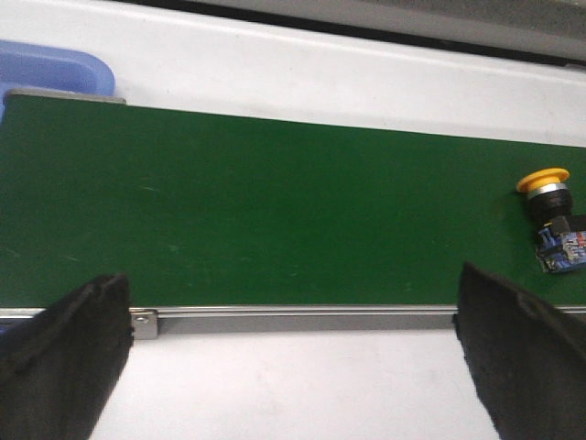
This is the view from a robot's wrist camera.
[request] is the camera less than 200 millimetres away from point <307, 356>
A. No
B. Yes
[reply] A
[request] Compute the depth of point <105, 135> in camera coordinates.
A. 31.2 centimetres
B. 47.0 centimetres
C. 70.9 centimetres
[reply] A
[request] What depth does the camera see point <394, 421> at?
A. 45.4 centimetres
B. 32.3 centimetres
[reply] B
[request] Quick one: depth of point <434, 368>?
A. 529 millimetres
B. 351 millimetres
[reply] B
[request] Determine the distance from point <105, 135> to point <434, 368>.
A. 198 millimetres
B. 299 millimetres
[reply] B
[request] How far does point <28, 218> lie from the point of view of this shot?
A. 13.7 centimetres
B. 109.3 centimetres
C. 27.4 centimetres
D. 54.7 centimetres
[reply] C
